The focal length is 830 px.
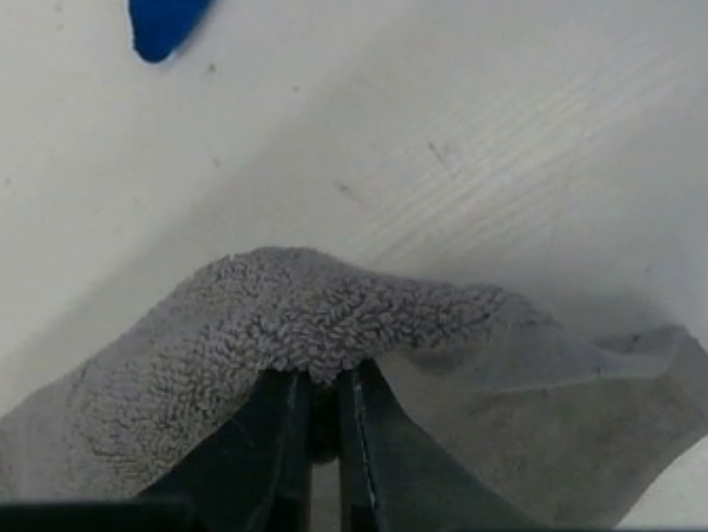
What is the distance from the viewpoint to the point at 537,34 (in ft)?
1.12

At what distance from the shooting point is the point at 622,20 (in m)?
0.33

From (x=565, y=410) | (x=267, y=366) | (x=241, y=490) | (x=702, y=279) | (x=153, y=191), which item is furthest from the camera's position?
(x=153, y=191)

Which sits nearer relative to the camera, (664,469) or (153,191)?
(664,469)

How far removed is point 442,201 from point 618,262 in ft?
0.25

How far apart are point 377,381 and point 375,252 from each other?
23.4 centimetres

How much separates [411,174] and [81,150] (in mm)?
155

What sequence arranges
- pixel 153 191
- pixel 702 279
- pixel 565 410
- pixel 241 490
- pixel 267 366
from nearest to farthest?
pixel 241 490, pixel 267 366, pixel 565 410, pixel 702 279, pixel 153 191

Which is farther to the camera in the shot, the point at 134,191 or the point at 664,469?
the point at 134,191

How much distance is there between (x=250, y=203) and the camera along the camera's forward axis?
368mm

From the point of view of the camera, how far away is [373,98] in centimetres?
35.6

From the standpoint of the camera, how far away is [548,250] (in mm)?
342

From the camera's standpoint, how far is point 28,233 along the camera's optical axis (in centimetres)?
39.2

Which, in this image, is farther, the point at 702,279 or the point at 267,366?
the point at 702,279

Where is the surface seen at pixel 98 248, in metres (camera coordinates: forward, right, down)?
(0.385, -0.119, -0.008)

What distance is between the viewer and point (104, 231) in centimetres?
38.4

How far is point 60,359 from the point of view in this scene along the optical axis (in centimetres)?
39.1

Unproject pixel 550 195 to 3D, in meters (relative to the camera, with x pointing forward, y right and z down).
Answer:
(0.342, 0.080, -0.029)

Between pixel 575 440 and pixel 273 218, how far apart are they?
0.517 feet

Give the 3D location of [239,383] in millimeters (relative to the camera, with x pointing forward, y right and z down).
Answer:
(143, -20, 20)

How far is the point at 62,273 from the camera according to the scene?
38.9 centimetres

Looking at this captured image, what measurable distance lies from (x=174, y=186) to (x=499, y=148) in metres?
0.14

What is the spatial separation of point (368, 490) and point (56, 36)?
358 mm
